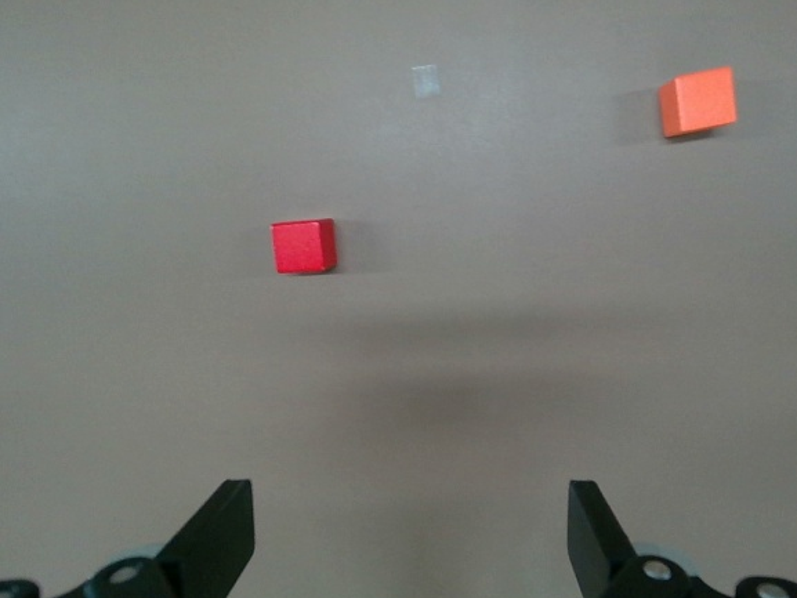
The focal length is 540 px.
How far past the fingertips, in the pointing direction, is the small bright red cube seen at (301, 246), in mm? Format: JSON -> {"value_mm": 367}
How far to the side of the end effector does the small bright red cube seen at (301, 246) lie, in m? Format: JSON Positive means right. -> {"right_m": -0.132}
